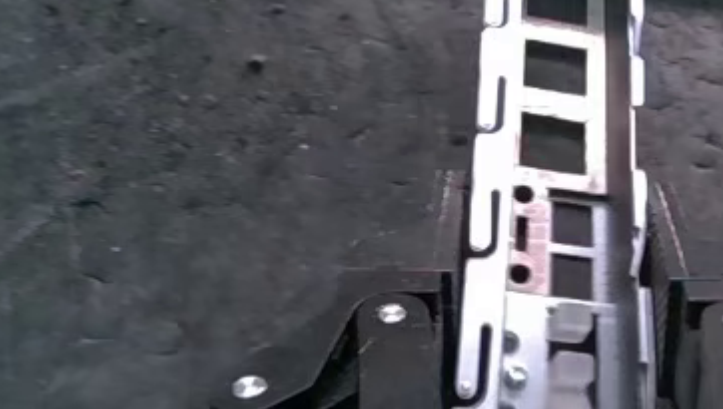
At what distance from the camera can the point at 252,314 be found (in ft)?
0.519

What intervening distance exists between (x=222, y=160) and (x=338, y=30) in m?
0.041

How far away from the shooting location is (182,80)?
0.599 feet

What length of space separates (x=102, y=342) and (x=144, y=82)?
2.14 inches

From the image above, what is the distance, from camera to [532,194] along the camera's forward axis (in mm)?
144

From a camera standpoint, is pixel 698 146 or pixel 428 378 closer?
pixel 428 378

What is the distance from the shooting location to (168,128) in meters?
0.176

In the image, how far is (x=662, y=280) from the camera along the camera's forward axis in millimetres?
124

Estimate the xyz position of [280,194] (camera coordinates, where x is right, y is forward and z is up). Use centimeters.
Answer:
(-1.5, 17.1, 0.2)

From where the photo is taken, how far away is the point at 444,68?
0.191 meters

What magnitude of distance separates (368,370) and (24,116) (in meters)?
0.100

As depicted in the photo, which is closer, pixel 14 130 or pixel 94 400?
pixel 94 400

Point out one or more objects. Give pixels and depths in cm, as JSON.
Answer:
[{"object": "black container", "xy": [66, 110], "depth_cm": 17.6}]

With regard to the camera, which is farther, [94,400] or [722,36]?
[722,36]

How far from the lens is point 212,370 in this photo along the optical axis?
15.3 cm

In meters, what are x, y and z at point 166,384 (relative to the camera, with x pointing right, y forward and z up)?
(-0.031, 0.151, -0.029)

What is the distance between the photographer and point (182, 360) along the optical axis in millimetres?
153
